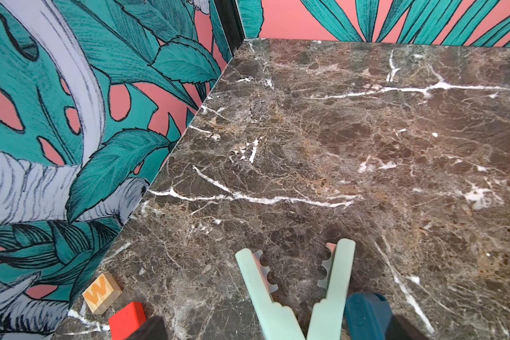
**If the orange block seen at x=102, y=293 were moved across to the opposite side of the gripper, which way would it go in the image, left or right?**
Right

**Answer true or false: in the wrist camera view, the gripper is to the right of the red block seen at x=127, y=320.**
True

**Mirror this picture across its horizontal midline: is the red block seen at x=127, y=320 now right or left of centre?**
Left

